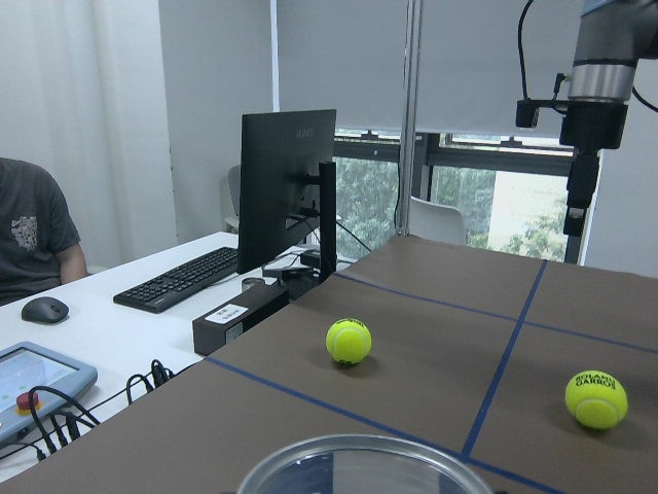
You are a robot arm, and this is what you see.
Check if pixel [391, 252] is closer to camera than pixel [154, 114]. Write 1 for yes and 0 for no. 1
which is nearer, pixel [586, 73] or pixel [37, 254] That's pixel [586, 73].
Estimate the distance between the camera and pixel [429, 398]. 64.3 centimetres.
Looking at this photo, what's the depth of pixel [600, 379]? Roughly 58.1 centimetres from the viewpoint.
Pixel [457, 369]: more than 34 centimetres from the lens or not? Write 1 for yes and 0 for no. 1
Checking: how far is pixel [429, 398] from pixel [154, 114]? roughly 185.2 centimetres
